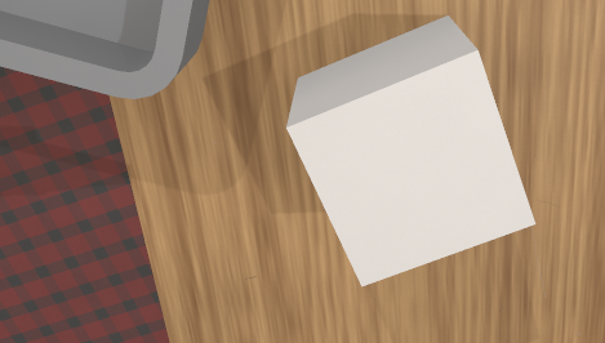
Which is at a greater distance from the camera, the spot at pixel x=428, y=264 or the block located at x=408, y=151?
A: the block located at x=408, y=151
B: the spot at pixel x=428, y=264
B
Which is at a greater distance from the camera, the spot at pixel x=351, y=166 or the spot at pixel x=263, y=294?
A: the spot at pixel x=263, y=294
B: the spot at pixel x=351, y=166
A
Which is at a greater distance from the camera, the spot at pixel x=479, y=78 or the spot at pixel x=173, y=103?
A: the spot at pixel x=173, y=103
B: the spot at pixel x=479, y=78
A
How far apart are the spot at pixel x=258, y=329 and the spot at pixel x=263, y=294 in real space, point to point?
16mm
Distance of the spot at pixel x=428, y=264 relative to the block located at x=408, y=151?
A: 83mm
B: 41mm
A
